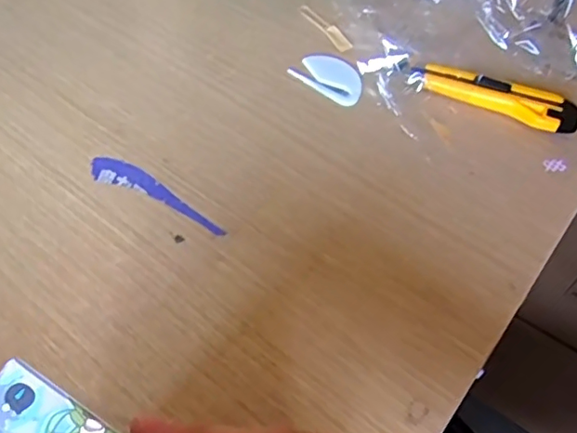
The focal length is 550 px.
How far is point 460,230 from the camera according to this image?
1.366ft

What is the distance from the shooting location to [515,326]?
83.6cm

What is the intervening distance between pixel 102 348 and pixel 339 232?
0.181 meters

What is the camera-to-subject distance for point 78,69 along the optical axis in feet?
1.662

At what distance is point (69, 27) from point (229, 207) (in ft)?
0.893

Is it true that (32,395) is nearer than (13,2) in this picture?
Yes

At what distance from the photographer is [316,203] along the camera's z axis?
425 millimetres

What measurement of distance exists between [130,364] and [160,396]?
0.092 ft

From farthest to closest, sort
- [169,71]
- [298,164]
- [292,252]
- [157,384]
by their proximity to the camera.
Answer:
[169,71], [298,164], [292,252], [157,384]

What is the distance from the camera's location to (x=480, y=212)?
42.8cm

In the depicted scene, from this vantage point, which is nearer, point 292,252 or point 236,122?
point 292,252

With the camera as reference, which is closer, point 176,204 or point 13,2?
point 176,204

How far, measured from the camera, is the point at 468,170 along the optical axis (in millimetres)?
449

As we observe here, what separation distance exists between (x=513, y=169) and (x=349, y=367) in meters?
0.221

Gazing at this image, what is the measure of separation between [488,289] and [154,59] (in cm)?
35.6

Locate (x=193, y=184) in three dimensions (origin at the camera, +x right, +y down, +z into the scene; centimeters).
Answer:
(-7.4, -2.5, 43.1)

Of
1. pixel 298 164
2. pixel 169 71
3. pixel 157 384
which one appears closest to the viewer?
pixel 157 384

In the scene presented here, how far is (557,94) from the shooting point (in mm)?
473

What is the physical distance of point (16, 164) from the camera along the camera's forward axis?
43.5cm

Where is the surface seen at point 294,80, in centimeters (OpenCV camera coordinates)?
(0.5, -12.4, 50.6)

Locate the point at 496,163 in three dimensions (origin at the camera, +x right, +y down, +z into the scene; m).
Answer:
(0.170, -0.044, 0.453)

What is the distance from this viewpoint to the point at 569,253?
2.251 ft
